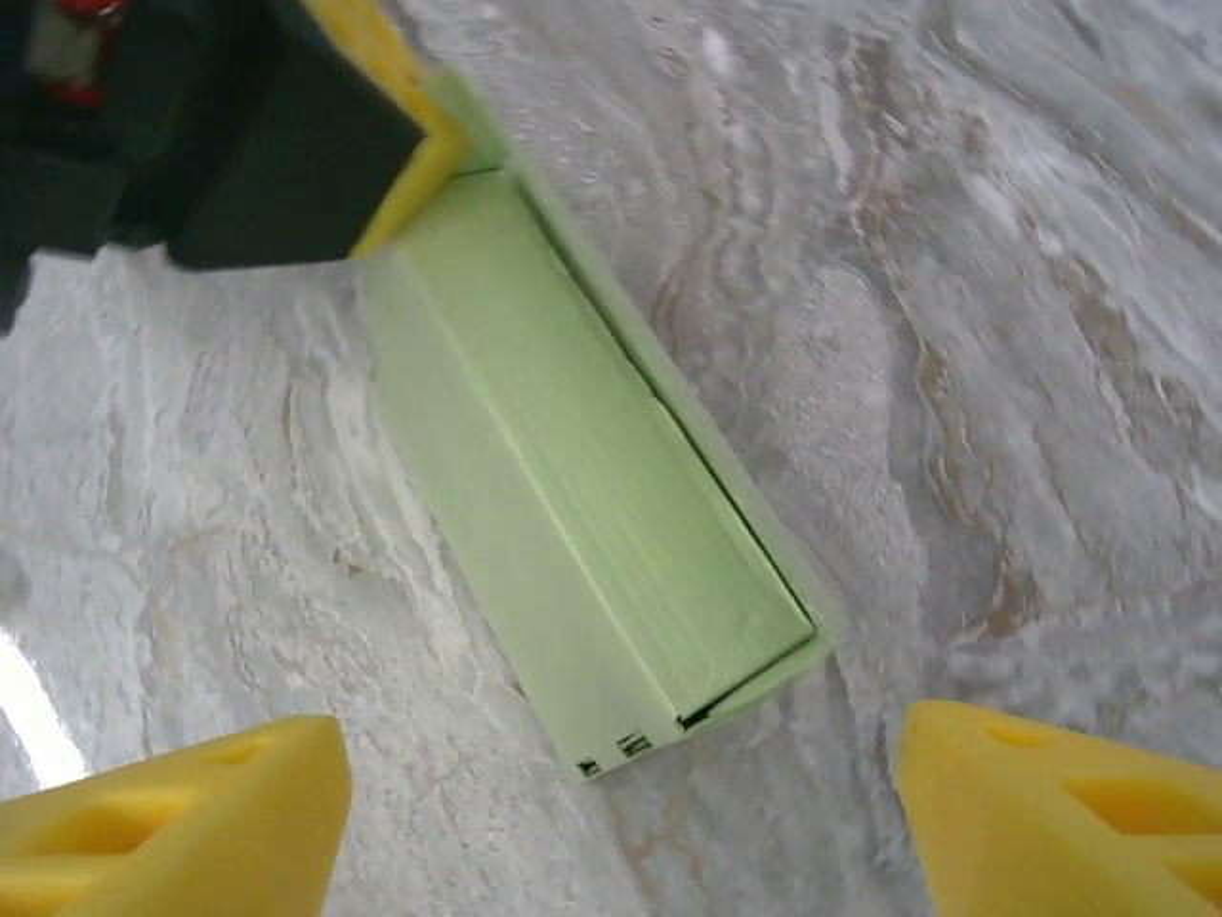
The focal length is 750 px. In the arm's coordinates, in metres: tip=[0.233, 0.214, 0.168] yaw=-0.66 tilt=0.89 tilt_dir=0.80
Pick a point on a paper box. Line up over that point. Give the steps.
Paper box: pixel (575, 480)
Spot straight below the gripper: (553, 786)
Gap right in the image ≈ -0.003 m
Gap up in the image ≈ 0.056 m
Image right, in the arm's axes = (cos(yaw), sin(yaw)) = (cos(-0.66), sin(-0.66)) = (0.790, -0.613)
Image up, in the arm's axes = (-sin(yaw), cos(yaw)) = (0.613, 0.790)
Move = gap right × image right + gap up × image up = -0.003 × (0.790, -0.613) + 0.056 × (0.613, 0.790) = (0.032, 0.046) m
New position = tip + move = (0.233, 0.214) + (0.032, 0.046) = (0.265, 0.260) m
Length of the move = √(0.032² + 0.046²) = 0.056 m
Already lined up (within 0.02 m)? 0.056 ≥ 0.02, so no
